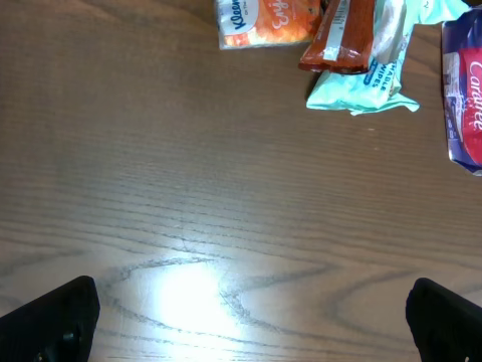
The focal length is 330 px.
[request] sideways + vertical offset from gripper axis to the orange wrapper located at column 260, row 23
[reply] 0.3 in right, 2.8 in up.
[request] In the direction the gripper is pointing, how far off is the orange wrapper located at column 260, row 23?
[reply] 6.9 in forward.
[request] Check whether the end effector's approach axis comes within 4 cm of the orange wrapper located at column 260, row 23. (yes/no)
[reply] No.
